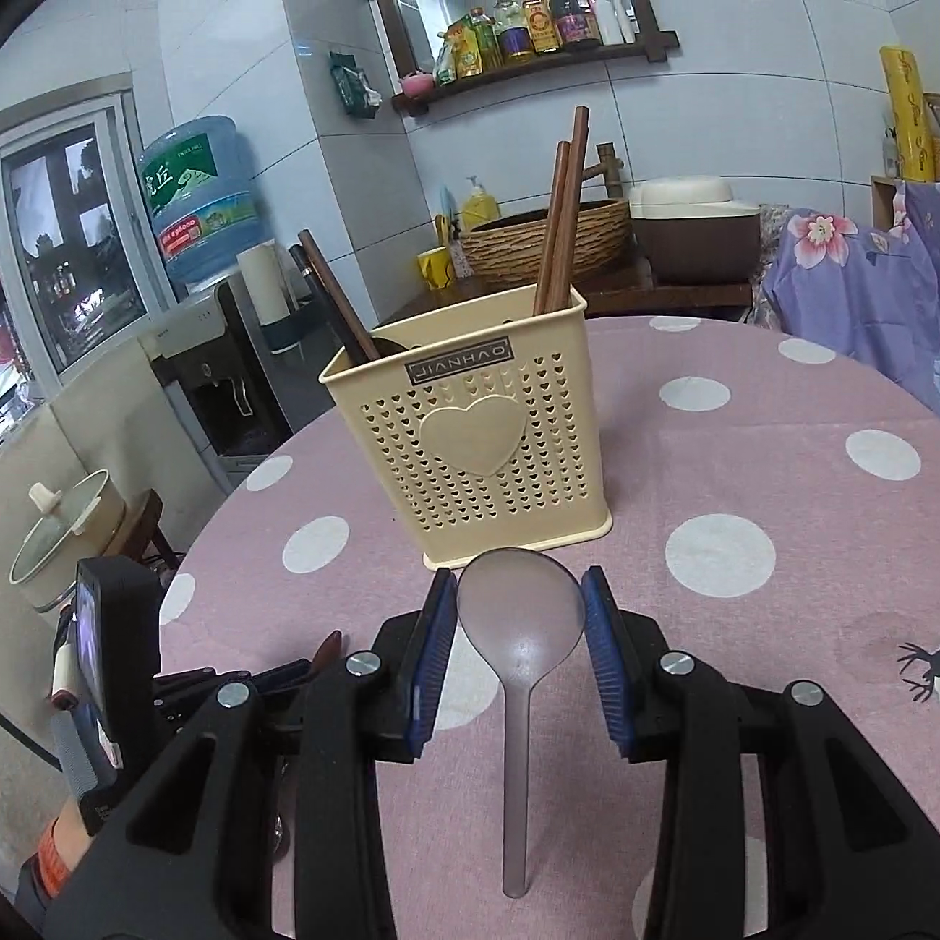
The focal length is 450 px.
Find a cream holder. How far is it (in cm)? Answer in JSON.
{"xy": [472, 434], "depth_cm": 23.7}
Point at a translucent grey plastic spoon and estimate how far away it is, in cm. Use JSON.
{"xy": [520, 637], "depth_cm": 11.2}
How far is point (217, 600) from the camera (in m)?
0.320
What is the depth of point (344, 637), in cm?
26.8
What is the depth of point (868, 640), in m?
0.172
